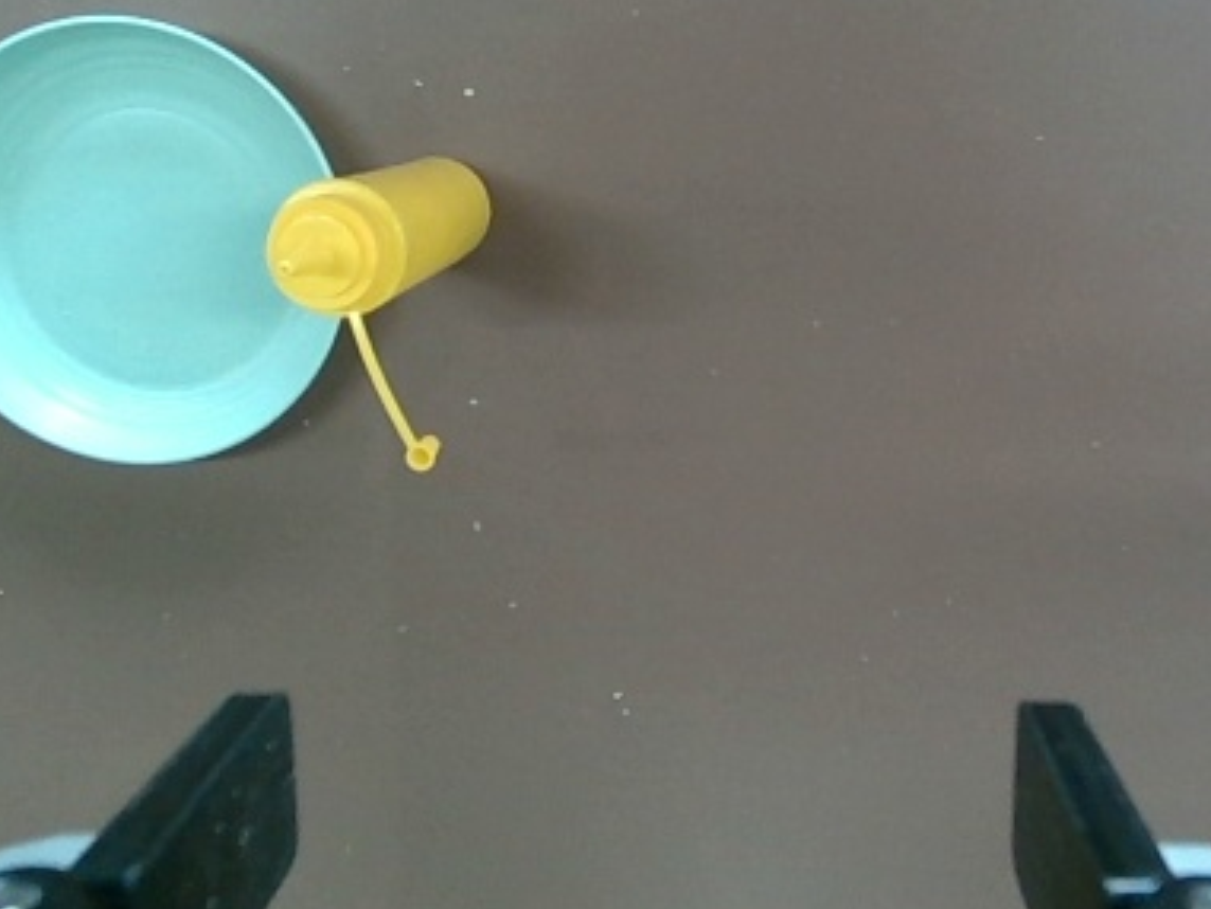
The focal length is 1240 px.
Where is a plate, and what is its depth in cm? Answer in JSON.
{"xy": [100, 173], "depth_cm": 55.0}
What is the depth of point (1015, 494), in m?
0.574
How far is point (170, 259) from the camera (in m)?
0.557
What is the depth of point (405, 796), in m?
0.608
